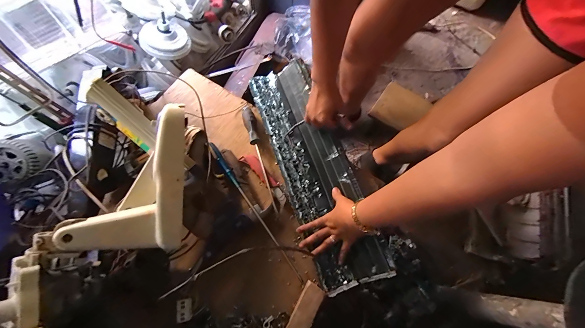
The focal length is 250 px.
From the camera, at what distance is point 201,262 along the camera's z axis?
0.542 m

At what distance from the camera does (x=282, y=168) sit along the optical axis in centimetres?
62.6

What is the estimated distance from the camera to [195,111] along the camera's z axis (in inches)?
27.22

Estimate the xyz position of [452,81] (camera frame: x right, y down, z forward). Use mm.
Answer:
(775, -402, 1220)

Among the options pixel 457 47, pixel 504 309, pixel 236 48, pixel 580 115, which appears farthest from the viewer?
pixel 457 47

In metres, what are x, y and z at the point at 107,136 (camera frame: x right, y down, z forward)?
(-0.398, -0.060, 0.542)

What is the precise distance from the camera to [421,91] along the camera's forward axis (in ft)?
4.047

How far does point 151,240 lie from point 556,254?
3.831 feet

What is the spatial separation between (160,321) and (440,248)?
1008 millimetres

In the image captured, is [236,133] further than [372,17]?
Yes

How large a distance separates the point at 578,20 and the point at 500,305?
0.554 metres

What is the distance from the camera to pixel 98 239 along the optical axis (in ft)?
1.352

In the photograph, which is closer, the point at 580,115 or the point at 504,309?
the point at 580,115

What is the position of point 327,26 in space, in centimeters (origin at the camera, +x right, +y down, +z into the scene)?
(5.6, -22.0, 40.2)

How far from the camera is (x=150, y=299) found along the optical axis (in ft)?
1.700

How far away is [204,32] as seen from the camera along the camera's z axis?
3.069ft

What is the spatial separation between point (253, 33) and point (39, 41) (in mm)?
670

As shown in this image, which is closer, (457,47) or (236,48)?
(236,48)

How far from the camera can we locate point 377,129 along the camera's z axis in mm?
1010

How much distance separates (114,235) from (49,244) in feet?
0.277

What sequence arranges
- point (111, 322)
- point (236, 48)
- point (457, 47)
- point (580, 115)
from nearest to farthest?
point (580, 115) < point (111, 322) < point (236, 48) < point (457, 47)

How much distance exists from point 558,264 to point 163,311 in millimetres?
1123

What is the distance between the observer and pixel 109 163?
1.884 feet
